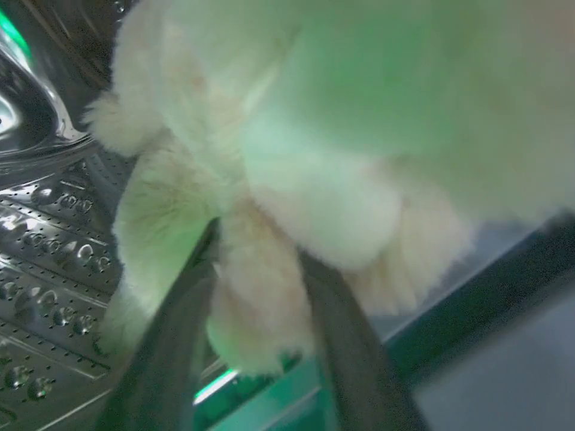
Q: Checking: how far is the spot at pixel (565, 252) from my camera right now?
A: 7.3 cm, roughly.
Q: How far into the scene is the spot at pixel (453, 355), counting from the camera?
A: Close to 8.1 cm.
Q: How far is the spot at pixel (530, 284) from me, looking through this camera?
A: Depth: 7.6 cm.
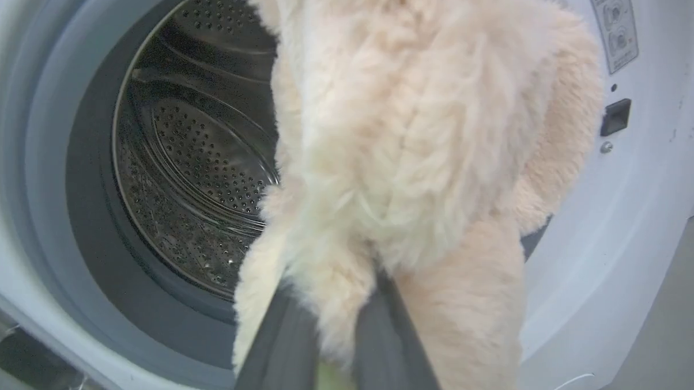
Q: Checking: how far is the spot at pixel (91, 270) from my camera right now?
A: 15.2 cm, roughly.
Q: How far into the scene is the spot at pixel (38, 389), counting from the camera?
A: Close to 16.7 cm.
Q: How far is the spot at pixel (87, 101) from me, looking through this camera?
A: Depth: 12.3 cm.
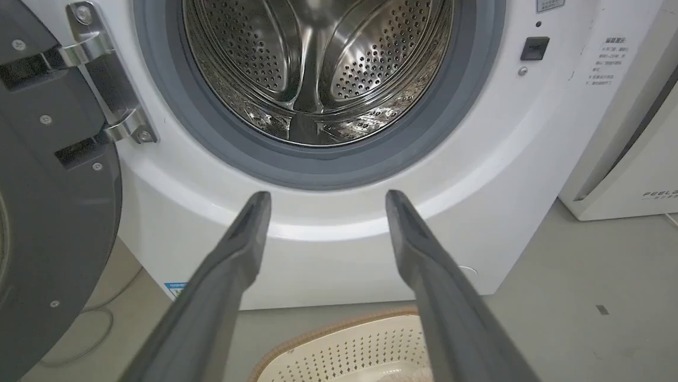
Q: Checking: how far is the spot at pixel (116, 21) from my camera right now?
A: 24.4 cm, roughly.
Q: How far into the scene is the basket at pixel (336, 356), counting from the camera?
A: Close to 45.9 cm.
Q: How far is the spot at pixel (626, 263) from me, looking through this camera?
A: Depth: 64.4 cm.
